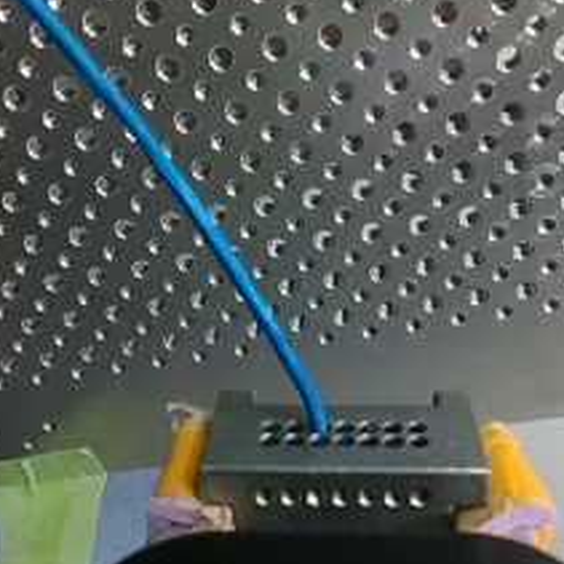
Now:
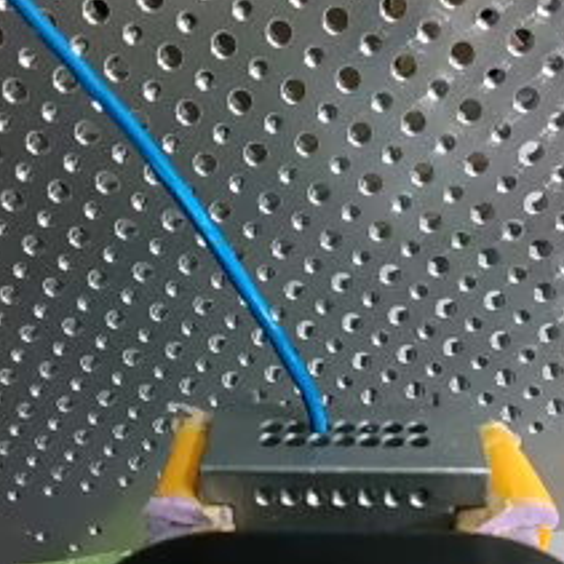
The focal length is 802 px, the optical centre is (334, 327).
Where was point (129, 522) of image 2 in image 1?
[85, 418]
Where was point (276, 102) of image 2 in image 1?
out of view
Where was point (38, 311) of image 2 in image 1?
out of view
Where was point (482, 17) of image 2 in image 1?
out of view
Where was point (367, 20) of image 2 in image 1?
out of view
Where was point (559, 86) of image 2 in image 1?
out of view
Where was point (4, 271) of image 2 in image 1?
out of view
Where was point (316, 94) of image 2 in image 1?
out of view
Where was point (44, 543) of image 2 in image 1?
out of view
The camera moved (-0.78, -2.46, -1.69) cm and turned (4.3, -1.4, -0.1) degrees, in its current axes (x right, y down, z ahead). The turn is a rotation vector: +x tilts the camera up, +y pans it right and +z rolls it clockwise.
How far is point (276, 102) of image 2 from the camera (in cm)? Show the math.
Match in image 1: out of view, so can't triangulate
Depth ≈ 28.3 cm
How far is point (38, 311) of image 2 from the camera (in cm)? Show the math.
Match in image 1: out of view, so can't triangulate
Depth ≈ 34.1 cm
